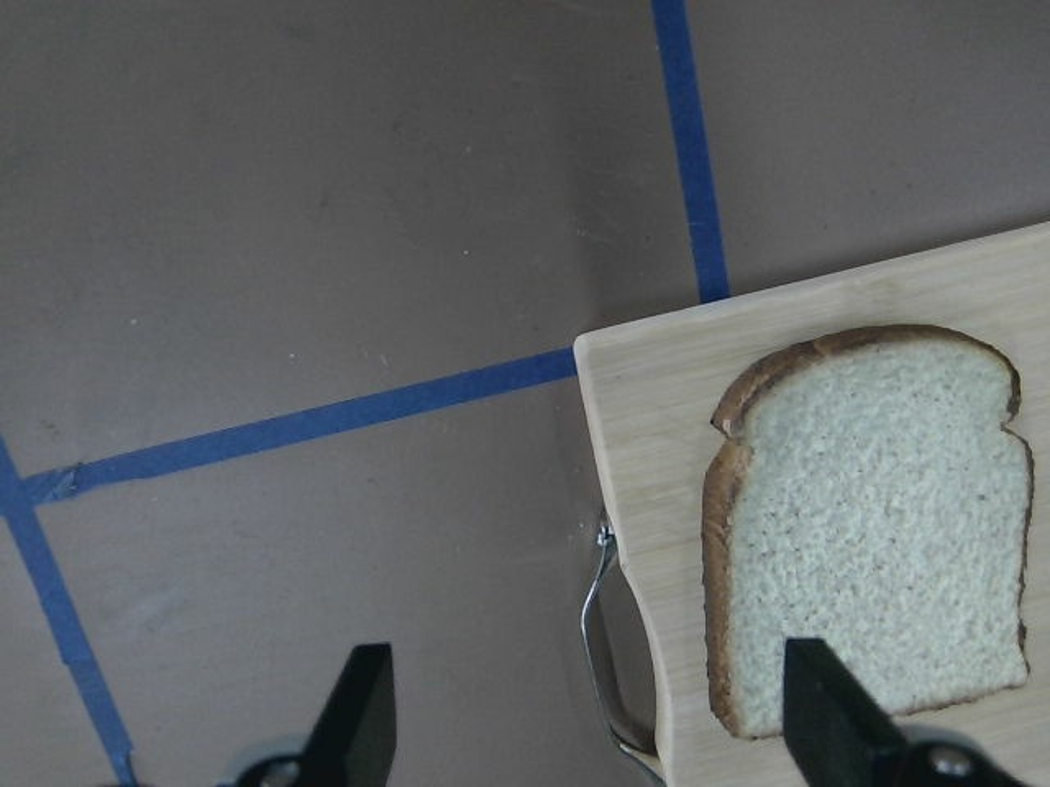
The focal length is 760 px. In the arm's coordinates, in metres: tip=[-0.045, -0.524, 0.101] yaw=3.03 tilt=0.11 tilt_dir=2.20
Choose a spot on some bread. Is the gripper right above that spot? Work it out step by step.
Bread: pixel (870, 479)
Where the gripper would land: (540, 506)
Error right in the image ~ 0.101 m
Error up in the image ~ 0.013 m
Image right, in the arm's axes = (cos(yaw), sin(yaw)) = (cos(3.03), sin(3.03)) = (-0.994, 0.111)
Image up, in the arm's axes = (-sin(yaw), cos(yaw)) = (-0.111, -0.994)
Move = error right * image right + error up * image up = 0.101 * (-0.994, 0.111) + 0.013 * (-0.111, -0.994) = (-0.102, -0.002) m
Goal = tip + move = (-0.045, -0.524) + (-0.102, -0.002) = (-0.147, -0.526) m
Distance to move = sqrt((-0.102)**2 + (-0.002)**2) = 0.102 m
Lined up (within 0.02 m)? 0.102 >= 0.02, so no
